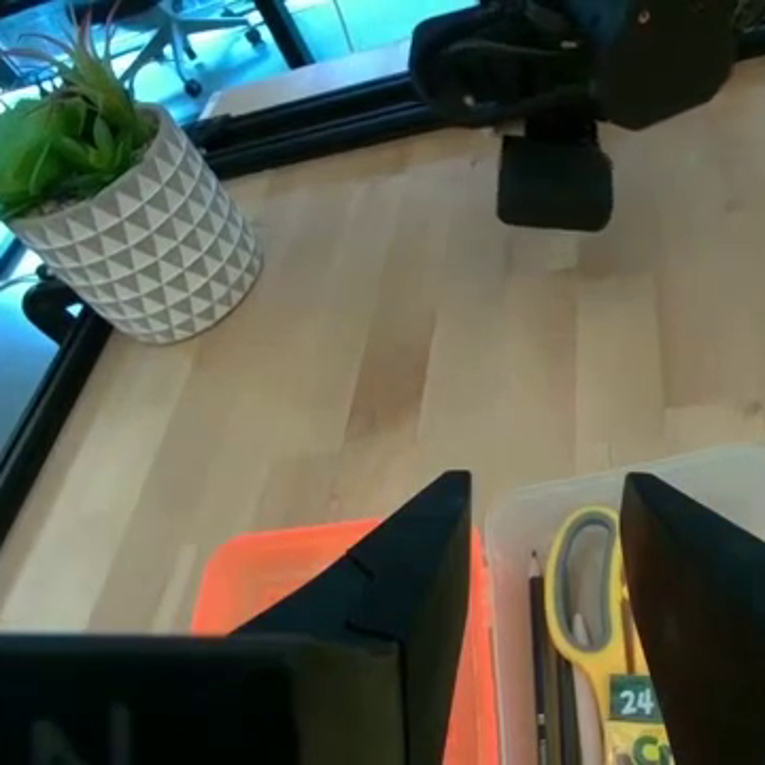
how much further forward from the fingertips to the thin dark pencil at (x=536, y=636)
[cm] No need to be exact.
15 cm.
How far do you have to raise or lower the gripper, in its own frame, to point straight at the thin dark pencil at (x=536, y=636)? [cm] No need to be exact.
Down: 15 cm.
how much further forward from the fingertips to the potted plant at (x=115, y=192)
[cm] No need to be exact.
35 cm.
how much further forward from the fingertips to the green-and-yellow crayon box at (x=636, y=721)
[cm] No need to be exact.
9 cm.
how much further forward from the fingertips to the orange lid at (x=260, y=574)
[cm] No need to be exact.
19 cm.
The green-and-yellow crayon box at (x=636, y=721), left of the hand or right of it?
Right.
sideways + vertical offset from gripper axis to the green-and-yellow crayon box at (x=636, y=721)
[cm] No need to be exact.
Right: 4 cm, down: 14 cm.
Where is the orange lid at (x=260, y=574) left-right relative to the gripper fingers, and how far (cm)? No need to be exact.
Left: 12 cm.
